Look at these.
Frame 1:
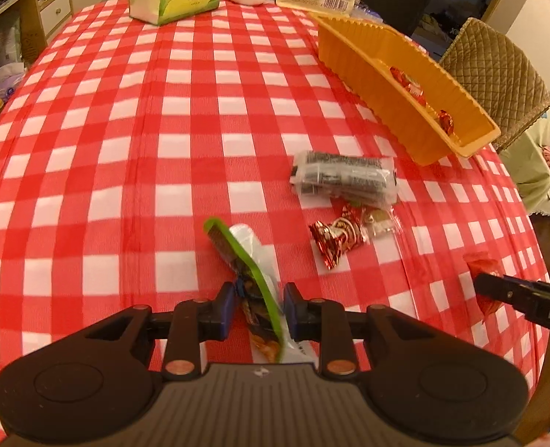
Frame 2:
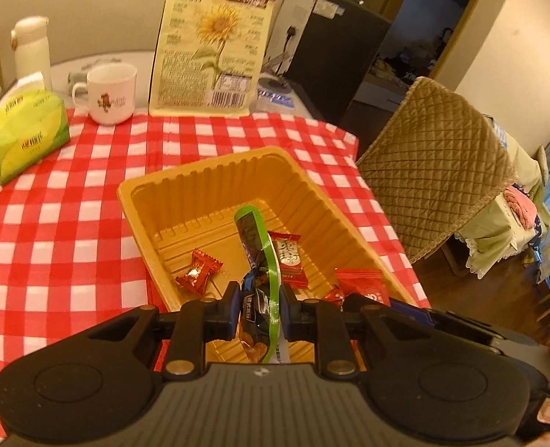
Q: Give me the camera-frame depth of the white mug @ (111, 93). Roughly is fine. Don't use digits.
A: Thirteen inches.
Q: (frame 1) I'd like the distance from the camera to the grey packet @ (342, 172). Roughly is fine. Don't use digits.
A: Eight inches.
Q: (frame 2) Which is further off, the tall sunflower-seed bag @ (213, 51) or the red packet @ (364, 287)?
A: The tall sunflower-seed bag.
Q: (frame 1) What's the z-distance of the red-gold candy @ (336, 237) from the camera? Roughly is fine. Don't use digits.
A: Eight inches.
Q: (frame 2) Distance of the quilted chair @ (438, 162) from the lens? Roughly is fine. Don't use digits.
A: Twenty-seven inches.
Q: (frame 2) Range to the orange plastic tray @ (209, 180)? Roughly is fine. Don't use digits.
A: Twelve inches.
